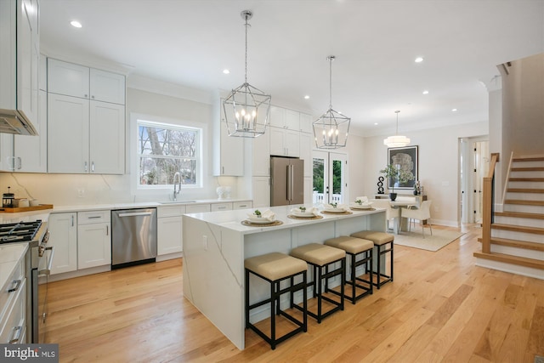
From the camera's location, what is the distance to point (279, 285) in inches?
86.7

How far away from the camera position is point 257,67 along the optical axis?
3.88 metres

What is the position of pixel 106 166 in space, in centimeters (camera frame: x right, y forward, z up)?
(-243, 379, 22)

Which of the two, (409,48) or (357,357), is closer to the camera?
(357,357)

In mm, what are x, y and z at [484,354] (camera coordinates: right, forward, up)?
(1576, 1920, -1282)

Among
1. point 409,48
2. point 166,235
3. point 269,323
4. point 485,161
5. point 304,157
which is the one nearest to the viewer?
point 269,323

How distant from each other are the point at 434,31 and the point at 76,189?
5.13 meters

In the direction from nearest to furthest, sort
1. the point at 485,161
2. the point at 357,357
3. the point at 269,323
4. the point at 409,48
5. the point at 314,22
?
the point at 357,357 < the point at 269,323 < the point at 314,22 < the point at 409,48 < the point at 485,161

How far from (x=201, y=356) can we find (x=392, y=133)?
8.16 meters

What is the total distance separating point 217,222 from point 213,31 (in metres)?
2.17

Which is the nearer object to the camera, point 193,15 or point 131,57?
point 193,15

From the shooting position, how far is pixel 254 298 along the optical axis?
7.73ft

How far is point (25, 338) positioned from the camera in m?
1.52

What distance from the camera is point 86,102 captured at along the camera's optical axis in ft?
11.9

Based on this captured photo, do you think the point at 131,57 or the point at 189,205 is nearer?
the point at 131,57

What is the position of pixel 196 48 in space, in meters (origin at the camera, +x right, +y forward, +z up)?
(-0.97, 3.33, 1.71)

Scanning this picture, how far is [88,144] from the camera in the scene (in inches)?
144

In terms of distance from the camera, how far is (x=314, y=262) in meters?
2.34

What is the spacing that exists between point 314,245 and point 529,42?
365cm

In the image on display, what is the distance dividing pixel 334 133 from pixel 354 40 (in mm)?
1137

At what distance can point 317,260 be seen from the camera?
2322mm

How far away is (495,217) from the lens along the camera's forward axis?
13.9ft

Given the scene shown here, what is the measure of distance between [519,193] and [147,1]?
20.5 feet
